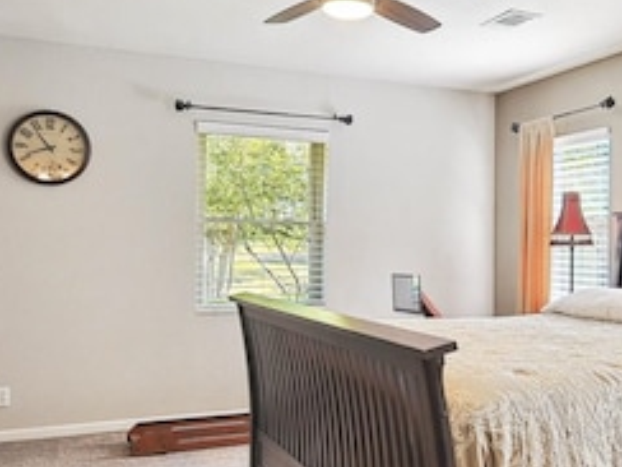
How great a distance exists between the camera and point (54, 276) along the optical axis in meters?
5.55

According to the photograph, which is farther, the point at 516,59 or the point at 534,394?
the point at 516,59

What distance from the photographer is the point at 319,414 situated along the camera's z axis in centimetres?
313

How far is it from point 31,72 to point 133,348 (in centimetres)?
186

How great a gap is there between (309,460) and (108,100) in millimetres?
3202

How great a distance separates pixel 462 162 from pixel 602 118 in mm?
1501

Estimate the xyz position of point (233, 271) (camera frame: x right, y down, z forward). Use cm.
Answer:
(-51, 27, 597)

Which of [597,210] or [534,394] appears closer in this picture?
[534,394]

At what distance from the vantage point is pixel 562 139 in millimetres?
5657

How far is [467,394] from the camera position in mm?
2253

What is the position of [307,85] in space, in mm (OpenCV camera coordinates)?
(3, -1084, 6034)

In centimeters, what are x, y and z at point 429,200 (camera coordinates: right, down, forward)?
(96, -27, 637)

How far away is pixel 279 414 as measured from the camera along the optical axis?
3741mm

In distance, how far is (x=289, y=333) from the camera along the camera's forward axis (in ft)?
11.0

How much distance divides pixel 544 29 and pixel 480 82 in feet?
5.17

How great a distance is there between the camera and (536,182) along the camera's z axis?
5.77m

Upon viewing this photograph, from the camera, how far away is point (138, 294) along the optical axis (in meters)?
5.70

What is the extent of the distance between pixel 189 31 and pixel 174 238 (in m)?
1.43

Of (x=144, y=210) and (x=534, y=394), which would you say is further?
(x=144, y=210)

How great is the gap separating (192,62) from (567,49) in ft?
8.34

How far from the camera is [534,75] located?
5856 mm
